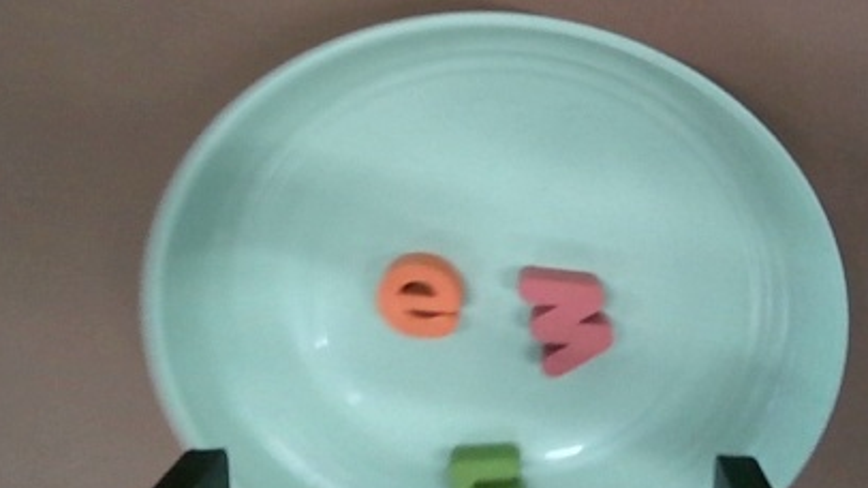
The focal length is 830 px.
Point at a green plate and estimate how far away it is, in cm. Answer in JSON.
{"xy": [274, 172], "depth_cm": 23.6}
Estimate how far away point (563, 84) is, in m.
0.224
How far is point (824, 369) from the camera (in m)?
0.236
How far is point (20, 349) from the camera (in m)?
0.275
